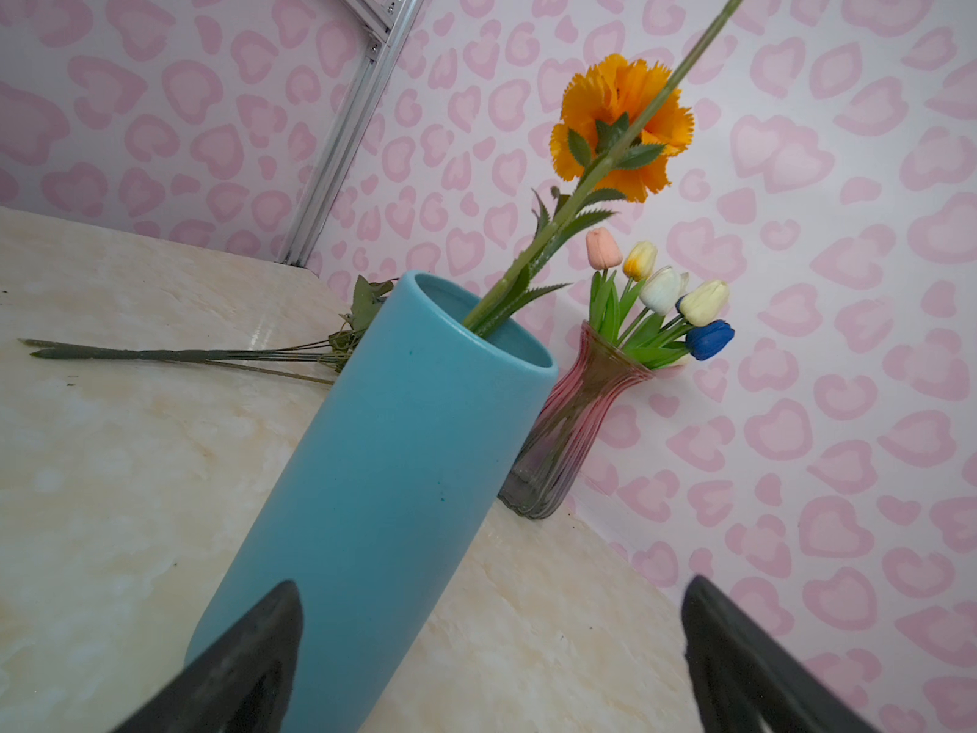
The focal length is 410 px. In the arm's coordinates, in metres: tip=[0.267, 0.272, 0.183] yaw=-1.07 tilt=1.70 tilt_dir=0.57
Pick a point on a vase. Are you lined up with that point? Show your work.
Vase: at (381, 499)
Where the gripper would land if it went straight down: below the image
Error right in the image ≈ -0.027 m
Error up in the image ≈ 0.050 m
Image right, in the arm's axes = (cos(yaw), sin(yaw)) = (cos(-1.07), sin(-1.07)) = (0.480, -0.877)
Image up, in the arm's axes = (-sin(yaw), cos(yaw)) = (0.877, 0.480)
Move = error right × image right + error up × image up = -0.027 × (0.480, -0.877) + 0.050 × (0.877, 0.480) = (0.031, 0.048) m
Goal = tip + move = (0.267, 0.272) + (0.031, 0.048) = (0.298, 0.320) m
Distance to move = √(0.031² + 0.048²) = 0.057 m
Lined up (within 0.02 m)? 0.057 ≥ 0.02, so no
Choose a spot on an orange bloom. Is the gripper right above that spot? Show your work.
Orange bloom: at (605, 93)
Where the gripper would land if it went straight down: below the image
Error right in the image ≈ -0.014 m
Error up in the image ≈ 0.187 m
Image right, in the arm's axes = (cos(yaw), sin(yaw)) = (cos(-1.07), sin(-1.07)) = (0.480, -0.877)
Image up, in the arm's axes = (-sin(yaw), cos(yaw)) = (0.877, 0.480)
Move = error right × image right + error up × image up = -0.014 × (0.480, -0.877) + 0.187 × (0.877, 0.480) = (0.157, 0.102) m
Goal = tip + move = (0.267, 0.272) + (0.157, 0.102) = (0.424, 0.374) m
Distance to move = √(0.157² + 0.102²) = 0.187 m
Lined up (within 0.02 m)? 0.187 ≥ 0.02, so no
